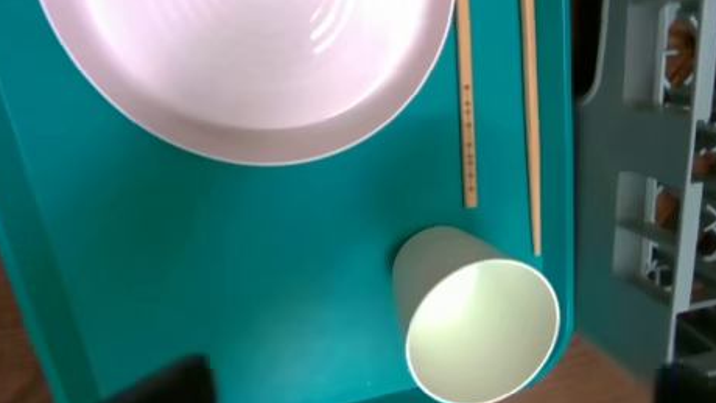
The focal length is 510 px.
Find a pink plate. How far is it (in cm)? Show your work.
Position in the image: (252, 30)
Endpoints: (61, 42), (442, 42)
Size in the image = 442 - 61 = 381 px
Physical size: about 17.2 cm
Distance from the camera = focal length * physical size / size in the image = 510 * 17.2 / 381 = 23.0 cm
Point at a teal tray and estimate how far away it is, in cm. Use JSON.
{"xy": [179, 254], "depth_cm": 27.4}
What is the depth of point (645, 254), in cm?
26.9
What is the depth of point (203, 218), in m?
0.272
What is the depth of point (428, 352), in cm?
26.5
